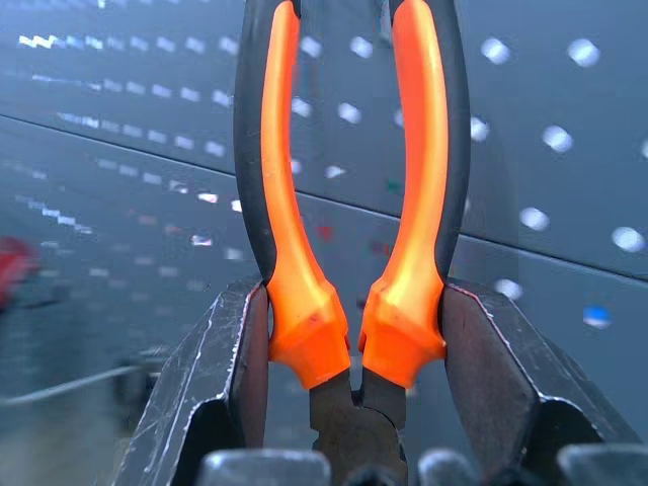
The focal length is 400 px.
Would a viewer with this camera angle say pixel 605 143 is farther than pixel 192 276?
No

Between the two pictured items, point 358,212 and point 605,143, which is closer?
point 605,143

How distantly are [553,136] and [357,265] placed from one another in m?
0.092

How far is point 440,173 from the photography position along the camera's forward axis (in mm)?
85

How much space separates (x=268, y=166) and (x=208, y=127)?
152mm

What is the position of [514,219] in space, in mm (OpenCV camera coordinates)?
(74, -9, 149)

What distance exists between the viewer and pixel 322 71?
183 mm

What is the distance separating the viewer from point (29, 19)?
0.305m

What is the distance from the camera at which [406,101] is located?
0.094 meters

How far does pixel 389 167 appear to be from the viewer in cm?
17.2

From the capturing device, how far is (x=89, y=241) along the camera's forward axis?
29.6cm

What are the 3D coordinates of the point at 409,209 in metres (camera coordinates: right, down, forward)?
(0.020, -0.008, 0.089)

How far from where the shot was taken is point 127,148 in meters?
0.262

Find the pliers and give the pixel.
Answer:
[295,203]

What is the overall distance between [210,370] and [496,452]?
4.9 cm

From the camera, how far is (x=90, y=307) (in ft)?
0.993

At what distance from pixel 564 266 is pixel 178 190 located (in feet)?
0.663

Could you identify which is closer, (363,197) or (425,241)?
(425,241)
